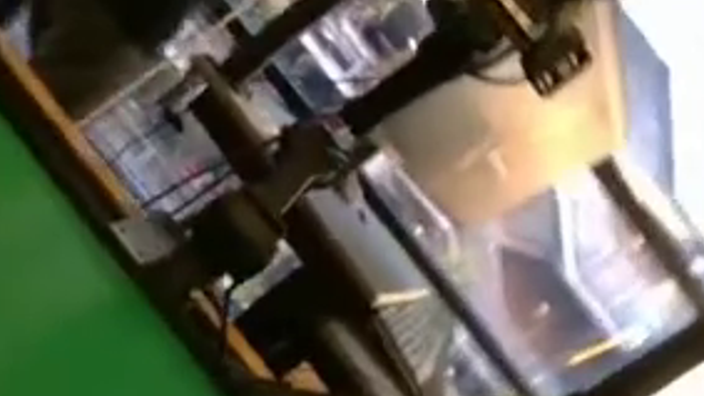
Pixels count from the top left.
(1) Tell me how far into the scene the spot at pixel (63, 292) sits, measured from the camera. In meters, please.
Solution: 0.669 meters
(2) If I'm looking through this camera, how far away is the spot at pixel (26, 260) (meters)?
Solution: 0.650 meters
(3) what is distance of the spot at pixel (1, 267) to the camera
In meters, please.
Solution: 0.606 meters
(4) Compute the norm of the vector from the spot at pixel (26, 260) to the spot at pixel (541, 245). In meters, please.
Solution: 3.219 meters
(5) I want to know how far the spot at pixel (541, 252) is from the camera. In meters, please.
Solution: 3.675 meters
